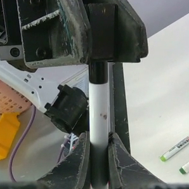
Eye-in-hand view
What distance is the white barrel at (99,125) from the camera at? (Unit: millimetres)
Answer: 118 millimetres.
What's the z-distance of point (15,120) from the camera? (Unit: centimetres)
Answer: 88.9 centimetres.
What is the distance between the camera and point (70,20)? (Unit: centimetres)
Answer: 9.4 centimetres.
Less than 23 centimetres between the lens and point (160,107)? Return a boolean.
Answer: False
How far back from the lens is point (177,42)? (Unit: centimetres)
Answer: 61.5 centimetres.
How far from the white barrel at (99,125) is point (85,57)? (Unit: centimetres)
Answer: 3.9 centimetres.
